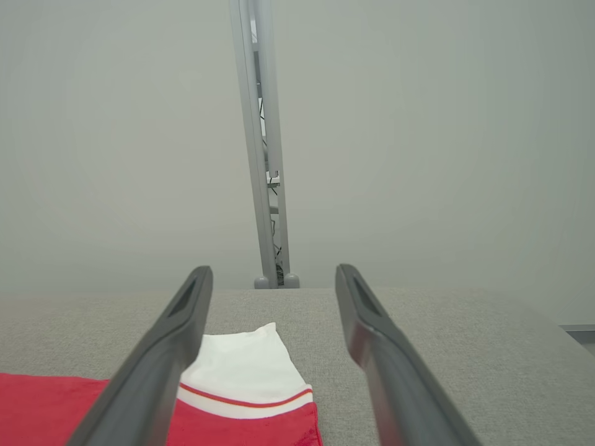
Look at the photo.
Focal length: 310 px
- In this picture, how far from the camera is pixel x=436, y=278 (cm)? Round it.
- 74 centimetres, roughly.
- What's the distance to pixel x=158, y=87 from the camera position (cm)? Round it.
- Around 62 centimetres.
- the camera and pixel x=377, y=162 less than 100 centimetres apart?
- Yes.
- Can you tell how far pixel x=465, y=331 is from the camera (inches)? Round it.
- Maybe 14 inches.
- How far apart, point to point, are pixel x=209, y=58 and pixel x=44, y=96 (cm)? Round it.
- 37 centimetres or so.
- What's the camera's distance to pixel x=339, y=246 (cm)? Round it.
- Pixel x=339, y=246 sits about 73 centimetres away.
